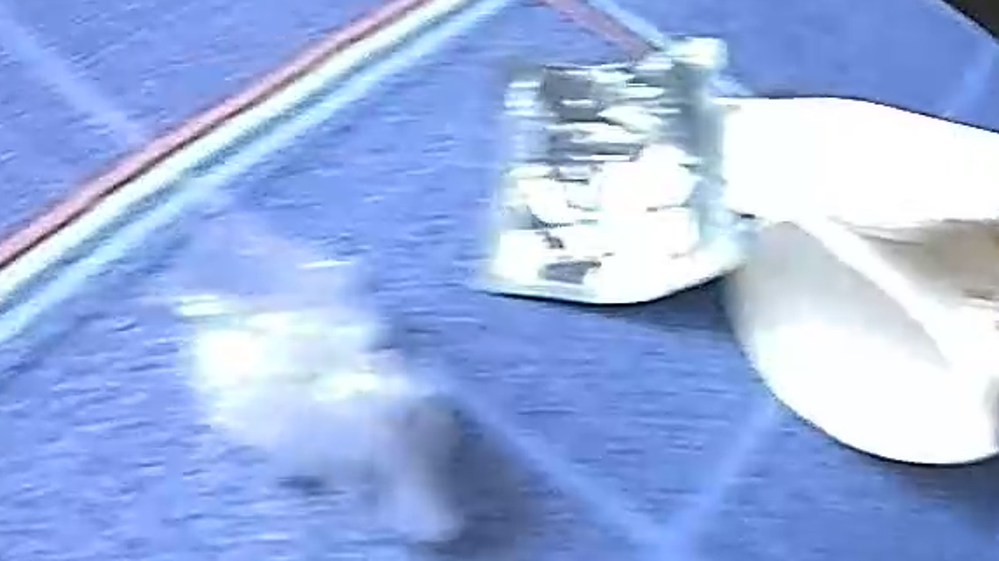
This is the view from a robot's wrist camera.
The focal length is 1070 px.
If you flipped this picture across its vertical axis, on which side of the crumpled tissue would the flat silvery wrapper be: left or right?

Left

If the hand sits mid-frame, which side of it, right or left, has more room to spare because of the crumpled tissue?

Right

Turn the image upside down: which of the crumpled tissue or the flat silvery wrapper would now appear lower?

The flat silvery wrapper

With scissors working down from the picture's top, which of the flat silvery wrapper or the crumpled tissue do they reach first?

The flat silvery wrapper

